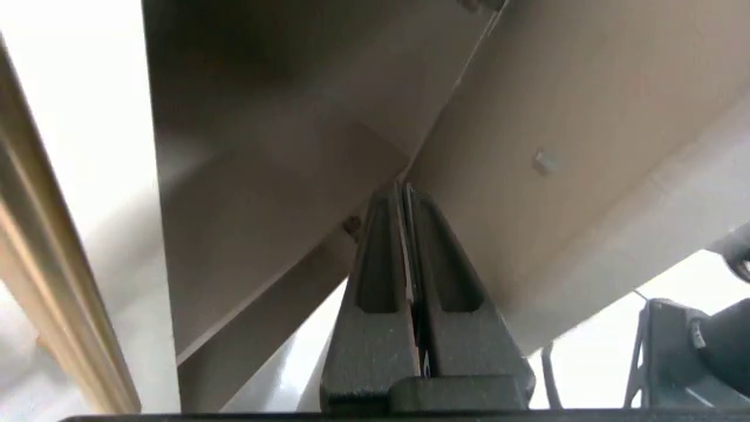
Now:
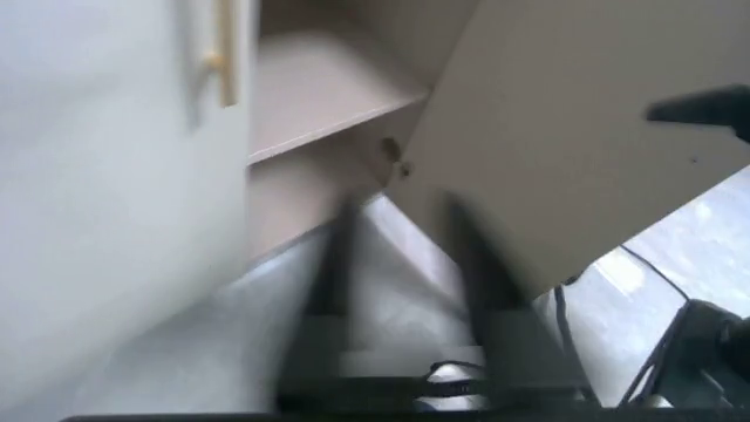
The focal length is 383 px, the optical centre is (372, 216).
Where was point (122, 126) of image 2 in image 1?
out of view
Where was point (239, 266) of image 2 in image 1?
out of view
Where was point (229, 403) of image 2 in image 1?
out of view
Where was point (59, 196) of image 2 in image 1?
out of view
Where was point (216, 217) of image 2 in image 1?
out of view
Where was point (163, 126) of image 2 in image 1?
out of view
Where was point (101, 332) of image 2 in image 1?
out of view
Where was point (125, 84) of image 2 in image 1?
out of view
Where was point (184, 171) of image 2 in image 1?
out of view
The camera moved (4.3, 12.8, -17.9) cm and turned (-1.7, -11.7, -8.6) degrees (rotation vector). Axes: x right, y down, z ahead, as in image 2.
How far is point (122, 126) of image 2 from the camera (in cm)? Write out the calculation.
Match in image 1: out of view, so can't triangulate
Depth by eye ~ 29.7 cm
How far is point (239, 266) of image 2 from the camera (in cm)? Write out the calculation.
Match in image 1: out of view, so can't triangulate
Depth by eye ~ 65.7 cm
